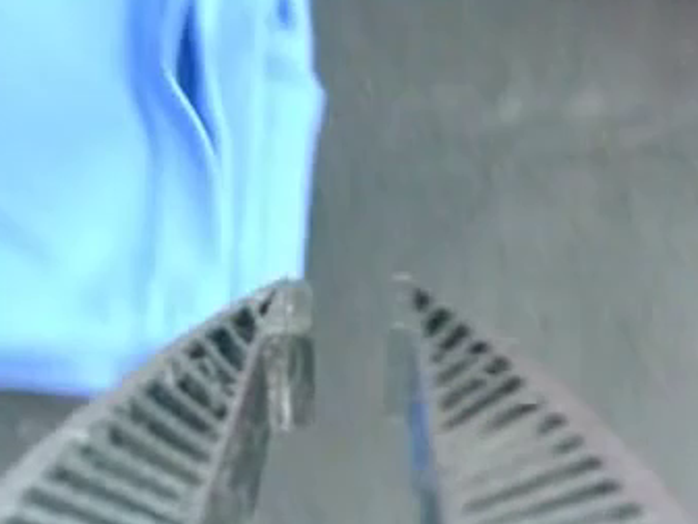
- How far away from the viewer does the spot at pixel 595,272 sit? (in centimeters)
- 24 centimeters
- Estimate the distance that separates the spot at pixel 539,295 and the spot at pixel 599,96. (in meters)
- 0.05 meters
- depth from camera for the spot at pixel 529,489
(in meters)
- 0.09 meters
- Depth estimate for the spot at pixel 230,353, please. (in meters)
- 0.12 meters
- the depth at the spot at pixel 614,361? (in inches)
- 9 inches
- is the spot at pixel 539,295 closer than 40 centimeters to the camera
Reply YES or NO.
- YES
